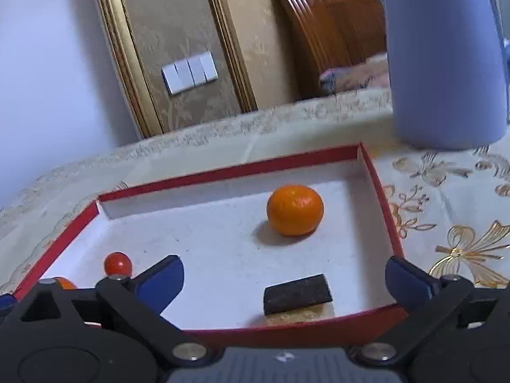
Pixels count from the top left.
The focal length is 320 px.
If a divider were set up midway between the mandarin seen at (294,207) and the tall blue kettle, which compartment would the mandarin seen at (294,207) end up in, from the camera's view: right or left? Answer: Left
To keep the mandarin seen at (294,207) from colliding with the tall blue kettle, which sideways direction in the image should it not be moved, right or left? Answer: Right
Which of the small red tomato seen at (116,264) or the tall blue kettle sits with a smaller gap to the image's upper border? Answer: The tall blue kettle
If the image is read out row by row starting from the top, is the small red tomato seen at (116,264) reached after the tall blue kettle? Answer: Yes
